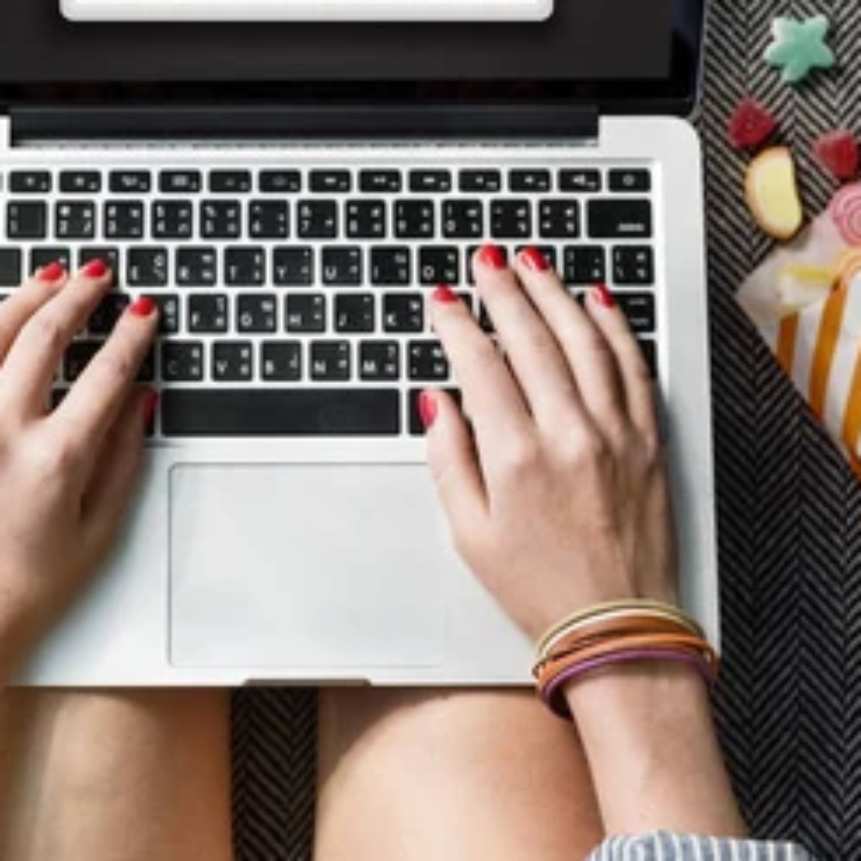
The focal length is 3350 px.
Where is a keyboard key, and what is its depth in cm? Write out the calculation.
Pixel: (281, 411)
Edges: (162, 411), (400, 414)
Span in the image = √((400 − 162)² + (414 − 411)²) = 238 px
Real span ≈ 9.2 cm
Distance from the camera = focal length × real span ÷ span in the image = 3350 × 9.2 ÷ 238 = 129.5 cm
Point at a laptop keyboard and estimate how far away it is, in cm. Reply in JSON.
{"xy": [295, 274], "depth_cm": 130.3}
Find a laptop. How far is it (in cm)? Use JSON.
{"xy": [309, 75], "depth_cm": 129.0}
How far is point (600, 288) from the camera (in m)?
1.304
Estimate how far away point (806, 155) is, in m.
1.469
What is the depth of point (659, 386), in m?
1.300
